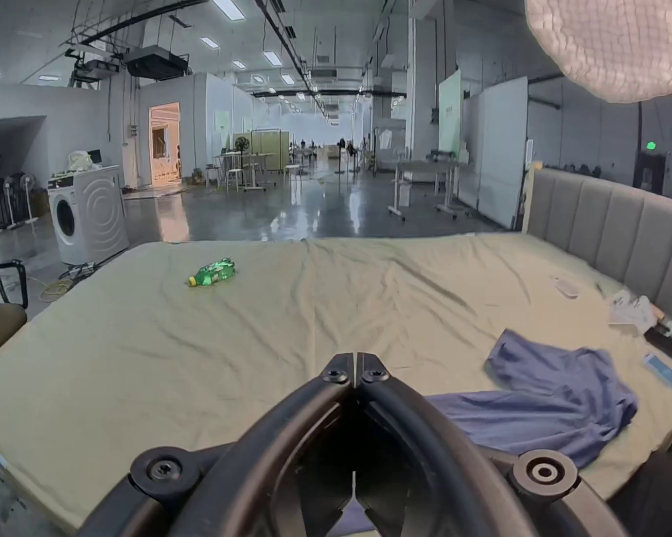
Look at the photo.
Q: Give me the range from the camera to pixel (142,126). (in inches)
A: about 217.5 in
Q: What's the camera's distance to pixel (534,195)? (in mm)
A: about 1115 mm
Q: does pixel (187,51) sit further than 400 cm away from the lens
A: yes
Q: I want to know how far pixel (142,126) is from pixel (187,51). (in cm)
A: about 228.1 cm
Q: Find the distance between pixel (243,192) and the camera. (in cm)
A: about 525.2 cm
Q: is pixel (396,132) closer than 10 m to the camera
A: yes
